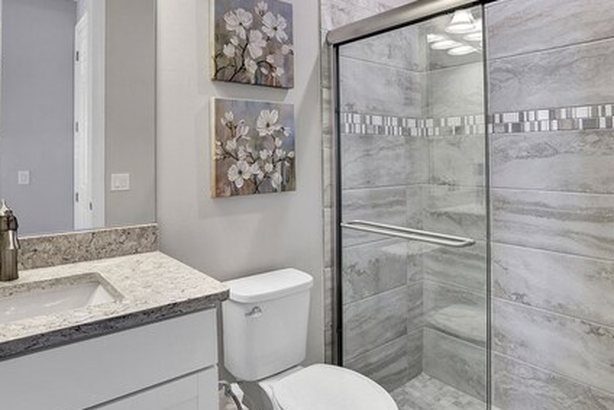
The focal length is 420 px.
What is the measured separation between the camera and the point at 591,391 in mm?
1952

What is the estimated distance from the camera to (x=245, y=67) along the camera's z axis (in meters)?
1.72

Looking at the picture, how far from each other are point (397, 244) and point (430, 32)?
0.98 metres

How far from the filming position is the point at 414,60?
1818 millimetres

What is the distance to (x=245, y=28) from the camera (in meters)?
1.71

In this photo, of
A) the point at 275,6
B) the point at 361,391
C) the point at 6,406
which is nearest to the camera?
the point at 6,406

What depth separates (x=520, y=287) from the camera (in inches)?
84.1

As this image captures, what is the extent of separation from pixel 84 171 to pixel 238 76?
0.71m

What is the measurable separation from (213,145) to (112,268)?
61cm

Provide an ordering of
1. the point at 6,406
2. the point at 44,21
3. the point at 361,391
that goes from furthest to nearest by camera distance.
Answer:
the point at 361,391, the point at 44,21, the point at 6,406

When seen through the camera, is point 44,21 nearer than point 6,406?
No

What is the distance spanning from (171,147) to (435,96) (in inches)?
44.6

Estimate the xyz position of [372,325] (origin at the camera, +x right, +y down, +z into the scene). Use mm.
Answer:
(327, 596, 2161)

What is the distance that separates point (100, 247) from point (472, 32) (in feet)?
5.22

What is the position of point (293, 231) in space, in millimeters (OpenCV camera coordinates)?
(-68, 117, 1979)

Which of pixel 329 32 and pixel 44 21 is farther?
pixel 329 32

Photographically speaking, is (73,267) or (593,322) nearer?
(73,267)

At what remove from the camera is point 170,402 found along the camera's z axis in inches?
41.3

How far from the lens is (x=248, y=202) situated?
182cm

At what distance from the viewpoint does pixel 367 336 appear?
2167 mm

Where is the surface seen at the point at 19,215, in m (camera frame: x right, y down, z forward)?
(-0.91, 0.03, 1.29)

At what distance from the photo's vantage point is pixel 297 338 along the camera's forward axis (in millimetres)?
1743

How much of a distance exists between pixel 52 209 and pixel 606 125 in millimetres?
2200
